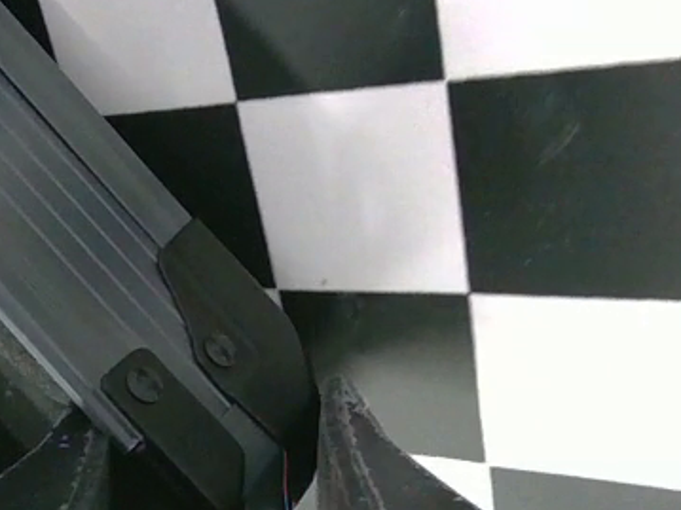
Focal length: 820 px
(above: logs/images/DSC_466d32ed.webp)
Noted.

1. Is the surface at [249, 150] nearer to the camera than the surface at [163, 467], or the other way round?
surface at [163, 467]
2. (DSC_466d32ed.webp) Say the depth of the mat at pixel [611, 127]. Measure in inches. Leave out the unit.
5.0
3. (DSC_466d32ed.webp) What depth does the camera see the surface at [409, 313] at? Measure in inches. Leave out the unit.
6.0
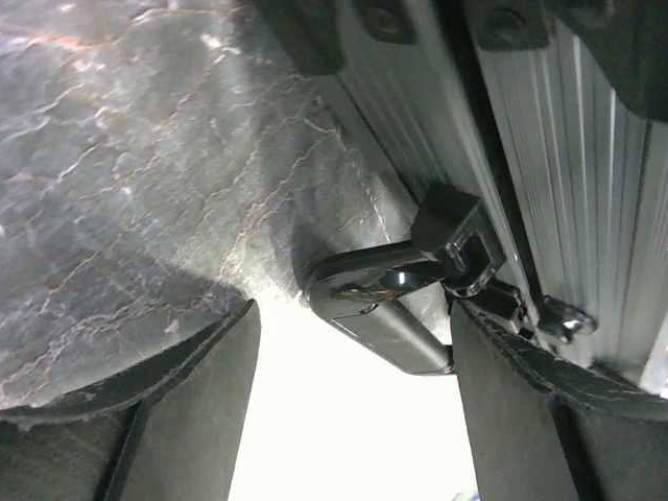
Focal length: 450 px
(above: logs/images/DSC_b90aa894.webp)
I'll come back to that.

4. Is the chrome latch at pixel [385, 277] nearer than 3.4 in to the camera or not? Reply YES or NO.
NO.
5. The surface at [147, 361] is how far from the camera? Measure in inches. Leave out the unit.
3.7
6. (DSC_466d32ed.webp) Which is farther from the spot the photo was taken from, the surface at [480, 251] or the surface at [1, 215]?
surface at [480, 251]
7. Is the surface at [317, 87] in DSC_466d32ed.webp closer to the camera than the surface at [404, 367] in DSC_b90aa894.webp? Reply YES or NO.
YES.
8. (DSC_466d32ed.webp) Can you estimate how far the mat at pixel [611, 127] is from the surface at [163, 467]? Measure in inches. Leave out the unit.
3.3
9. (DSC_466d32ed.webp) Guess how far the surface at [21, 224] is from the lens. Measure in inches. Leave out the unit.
4.8
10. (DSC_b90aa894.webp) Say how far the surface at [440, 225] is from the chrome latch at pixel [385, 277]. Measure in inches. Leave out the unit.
1.2
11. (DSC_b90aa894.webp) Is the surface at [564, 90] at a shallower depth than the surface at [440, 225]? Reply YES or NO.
YES.
